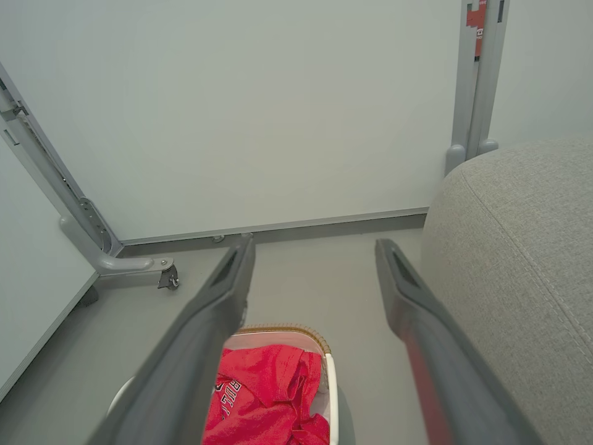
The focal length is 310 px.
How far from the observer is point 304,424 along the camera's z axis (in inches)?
15.49

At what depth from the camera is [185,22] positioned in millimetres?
609

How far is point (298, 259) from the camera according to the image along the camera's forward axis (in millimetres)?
838

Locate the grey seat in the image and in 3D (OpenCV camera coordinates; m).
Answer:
[576, 247], at (0.234, 0.020, 0.240)

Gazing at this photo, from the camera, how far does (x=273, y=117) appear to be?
0.695m

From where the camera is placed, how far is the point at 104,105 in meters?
0.721

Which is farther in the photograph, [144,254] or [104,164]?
[144,254]

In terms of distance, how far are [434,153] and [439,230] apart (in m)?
0.352

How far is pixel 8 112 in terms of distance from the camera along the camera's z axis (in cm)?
68.6

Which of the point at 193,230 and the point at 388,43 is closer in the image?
the point at 388,43

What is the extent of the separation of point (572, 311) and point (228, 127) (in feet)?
2.250

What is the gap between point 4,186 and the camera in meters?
0.640

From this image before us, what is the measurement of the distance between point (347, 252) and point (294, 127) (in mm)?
347

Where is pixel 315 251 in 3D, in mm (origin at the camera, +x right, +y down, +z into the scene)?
(55, 82, 850)

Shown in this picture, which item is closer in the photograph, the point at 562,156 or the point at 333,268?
the point at 562,156

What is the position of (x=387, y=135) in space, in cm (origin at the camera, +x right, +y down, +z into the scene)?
(20.4, -19.5, 68.9)

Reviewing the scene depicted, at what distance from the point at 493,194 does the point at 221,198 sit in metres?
0.650

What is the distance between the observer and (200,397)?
65 mm
